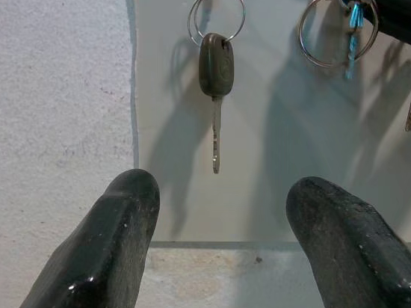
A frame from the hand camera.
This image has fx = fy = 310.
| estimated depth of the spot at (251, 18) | 17.6 cm |
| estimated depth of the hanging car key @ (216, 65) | 15.9 cm |
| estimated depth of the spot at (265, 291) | 24.1 cm |
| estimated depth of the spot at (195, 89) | 19.0 cm |
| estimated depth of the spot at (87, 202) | 21.4 cm |
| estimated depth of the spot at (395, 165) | 20.6 cm |
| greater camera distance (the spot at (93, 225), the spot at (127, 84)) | The spot at (127, 84) |
